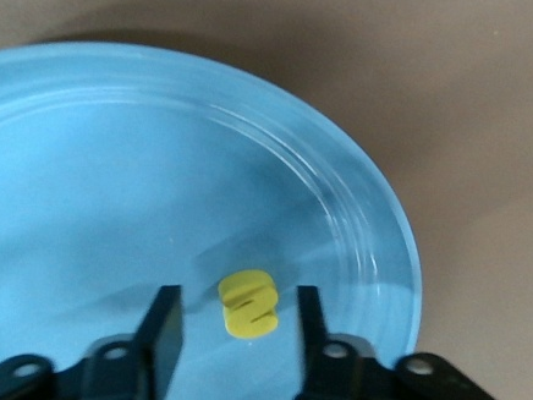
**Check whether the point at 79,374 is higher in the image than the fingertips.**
No.

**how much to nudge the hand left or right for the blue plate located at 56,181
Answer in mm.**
Close to 55 millimetres to the left.

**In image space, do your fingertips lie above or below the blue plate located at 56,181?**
In the photo, the fingertips are below the blue plate located at 56,181.

